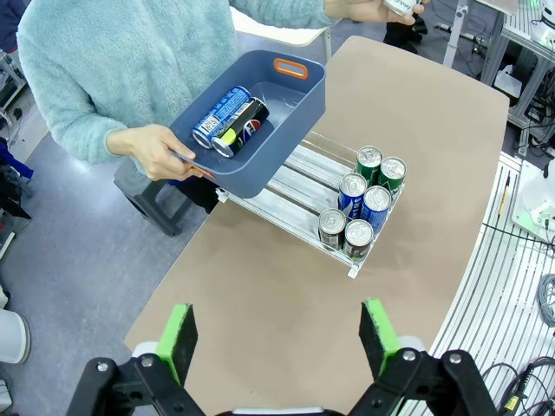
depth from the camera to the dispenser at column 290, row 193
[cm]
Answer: 74.0
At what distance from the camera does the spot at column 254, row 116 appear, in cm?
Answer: 55.6
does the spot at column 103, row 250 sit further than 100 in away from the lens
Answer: No.
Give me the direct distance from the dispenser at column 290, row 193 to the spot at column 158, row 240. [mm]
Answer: 1305
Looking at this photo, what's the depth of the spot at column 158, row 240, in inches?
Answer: 70.1
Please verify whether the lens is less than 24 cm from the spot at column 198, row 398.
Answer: No.
